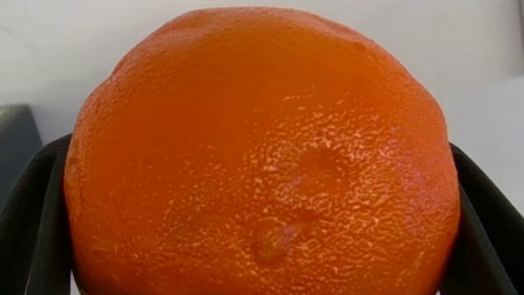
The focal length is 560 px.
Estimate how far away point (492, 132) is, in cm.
22.8
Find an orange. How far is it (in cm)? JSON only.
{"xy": [261, 182], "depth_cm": 8.0}
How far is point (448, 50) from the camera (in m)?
0.216
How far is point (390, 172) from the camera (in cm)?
8.2
